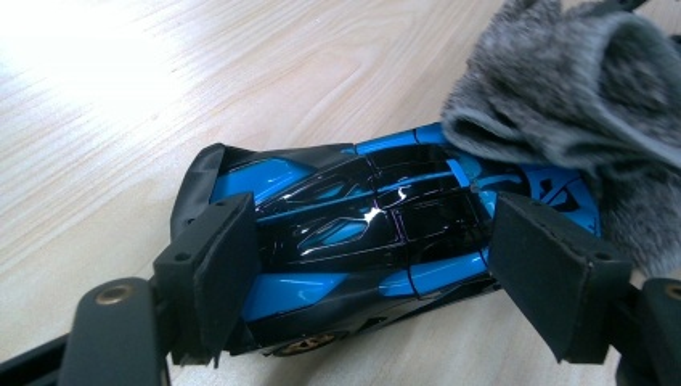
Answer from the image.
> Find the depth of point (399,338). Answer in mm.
118mm.
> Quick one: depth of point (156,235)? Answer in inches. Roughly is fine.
The camera is 5in from point (156,235).
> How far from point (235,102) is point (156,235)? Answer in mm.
Somewhere around 79mm.
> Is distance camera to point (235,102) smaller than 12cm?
No
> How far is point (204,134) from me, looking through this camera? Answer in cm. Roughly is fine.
That's 17cm.
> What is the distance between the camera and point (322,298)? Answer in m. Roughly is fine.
Its depth is about 0.10m.
